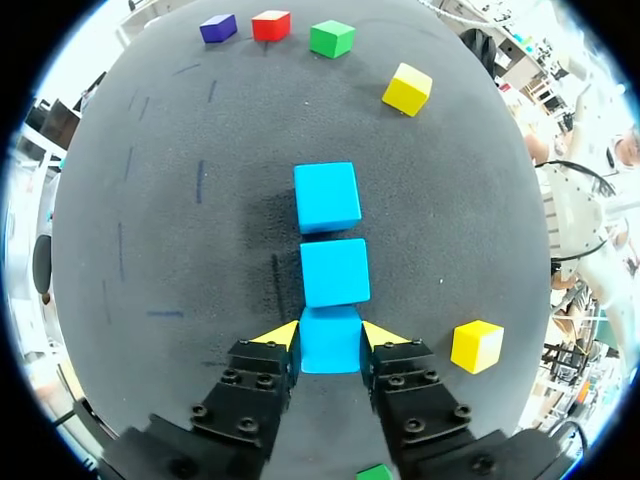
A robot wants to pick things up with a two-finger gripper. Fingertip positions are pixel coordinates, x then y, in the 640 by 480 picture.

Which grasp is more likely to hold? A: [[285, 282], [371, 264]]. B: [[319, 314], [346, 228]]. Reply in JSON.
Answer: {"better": "A", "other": "blocked"}

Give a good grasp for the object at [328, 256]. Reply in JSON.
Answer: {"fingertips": [[282, 276], [374, 265]]}

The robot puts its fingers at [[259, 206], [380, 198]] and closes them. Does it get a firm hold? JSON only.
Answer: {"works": true}

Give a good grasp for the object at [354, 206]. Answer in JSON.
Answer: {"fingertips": [[276, 206], [365, 204]]}

